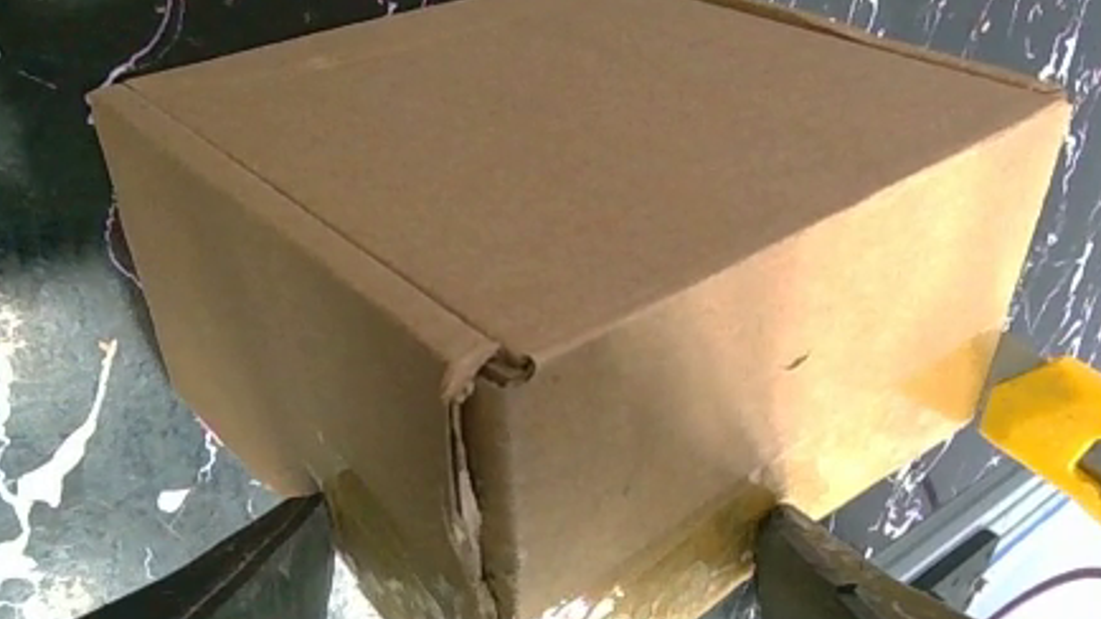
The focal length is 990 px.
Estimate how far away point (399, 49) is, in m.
0.16
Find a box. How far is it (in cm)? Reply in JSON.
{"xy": [564, 275], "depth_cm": 10.3}
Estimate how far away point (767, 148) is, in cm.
13.0
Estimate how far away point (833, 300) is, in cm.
12.4
